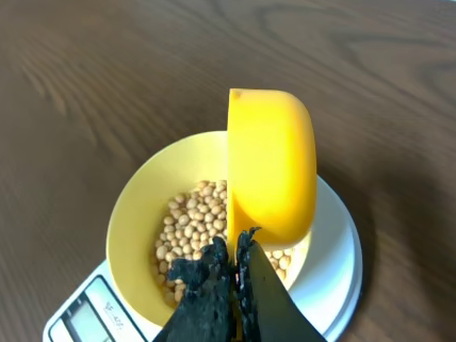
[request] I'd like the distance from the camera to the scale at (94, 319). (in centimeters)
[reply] 24.3 cm
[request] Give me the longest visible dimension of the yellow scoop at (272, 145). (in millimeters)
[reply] 55 mm
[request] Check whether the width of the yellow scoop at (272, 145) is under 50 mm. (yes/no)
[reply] yes
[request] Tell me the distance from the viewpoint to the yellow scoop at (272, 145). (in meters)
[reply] 0.110 m
